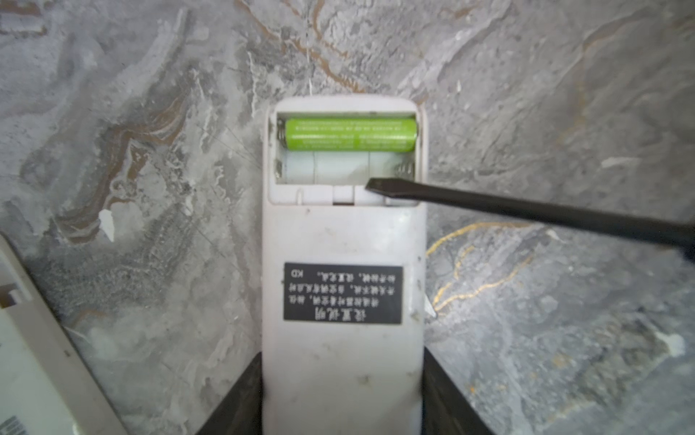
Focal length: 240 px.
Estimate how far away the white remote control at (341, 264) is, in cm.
7.7
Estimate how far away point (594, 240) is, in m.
0.088
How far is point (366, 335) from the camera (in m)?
0.076
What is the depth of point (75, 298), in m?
0.108
